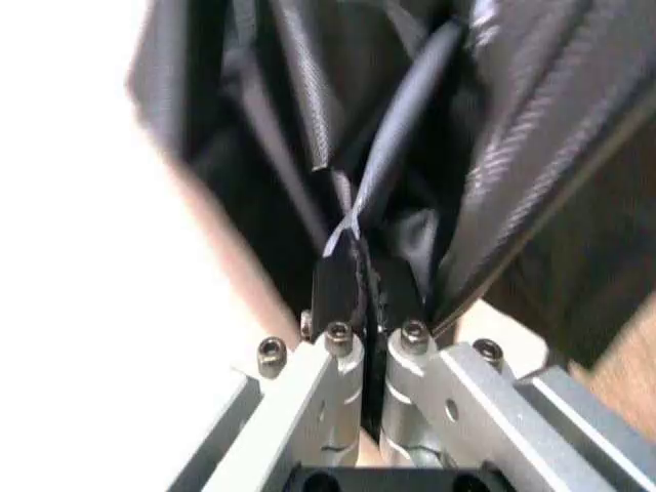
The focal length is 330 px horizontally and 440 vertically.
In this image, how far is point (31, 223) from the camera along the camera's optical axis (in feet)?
0.476

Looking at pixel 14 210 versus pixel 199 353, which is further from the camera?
pixel 199 353

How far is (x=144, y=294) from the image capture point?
0.169 m

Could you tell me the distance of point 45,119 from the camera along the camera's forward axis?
5.83 inches

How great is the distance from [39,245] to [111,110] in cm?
5.7

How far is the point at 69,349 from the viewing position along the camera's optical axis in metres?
0.152

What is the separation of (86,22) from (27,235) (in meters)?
0.079

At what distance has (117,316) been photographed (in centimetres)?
16.3

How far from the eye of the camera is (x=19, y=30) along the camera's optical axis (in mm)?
144

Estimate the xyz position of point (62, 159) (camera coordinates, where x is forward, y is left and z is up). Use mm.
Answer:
(151, 122, 31)

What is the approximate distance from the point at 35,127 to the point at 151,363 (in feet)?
0.316

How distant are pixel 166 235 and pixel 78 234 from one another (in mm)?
38

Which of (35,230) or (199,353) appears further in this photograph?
(199,353)

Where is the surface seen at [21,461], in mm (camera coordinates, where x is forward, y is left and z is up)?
(143, 133, -69)

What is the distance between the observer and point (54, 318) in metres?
0.150

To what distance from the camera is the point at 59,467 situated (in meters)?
0.150

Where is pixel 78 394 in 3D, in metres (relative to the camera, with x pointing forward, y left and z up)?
(0.154, 0.116, -0.051)

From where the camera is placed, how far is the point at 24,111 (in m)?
0.144

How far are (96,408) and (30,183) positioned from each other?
8.2 centimetres
